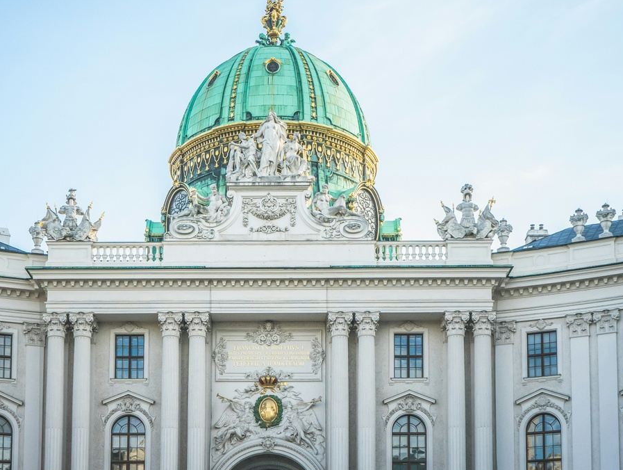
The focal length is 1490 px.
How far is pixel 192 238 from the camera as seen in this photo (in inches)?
2300

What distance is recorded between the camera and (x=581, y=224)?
192 feet

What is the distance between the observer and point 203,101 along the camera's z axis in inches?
2853

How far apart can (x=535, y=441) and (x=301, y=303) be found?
10.4m

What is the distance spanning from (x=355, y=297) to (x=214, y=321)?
569cm

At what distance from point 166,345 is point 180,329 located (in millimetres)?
801

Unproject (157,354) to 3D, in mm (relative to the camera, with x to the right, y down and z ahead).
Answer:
(-6043, 4669, 58269)

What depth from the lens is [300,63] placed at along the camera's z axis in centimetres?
7270

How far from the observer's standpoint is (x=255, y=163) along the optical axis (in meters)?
59.2

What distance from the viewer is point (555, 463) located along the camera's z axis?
5691 centimetres

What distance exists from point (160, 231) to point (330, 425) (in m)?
18.6

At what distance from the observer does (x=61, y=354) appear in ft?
188

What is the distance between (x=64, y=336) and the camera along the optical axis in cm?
5760

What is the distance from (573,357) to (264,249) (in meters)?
12.6

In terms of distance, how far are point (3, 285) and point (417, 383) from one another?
16.7 m

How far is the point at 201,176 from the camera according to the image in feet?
231

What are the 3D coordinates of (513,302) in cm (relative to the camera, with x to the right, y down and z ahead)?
(795, 264, 5886)

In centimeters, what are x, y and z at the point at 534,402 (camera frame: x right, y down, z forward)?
(857, 645, 5756)
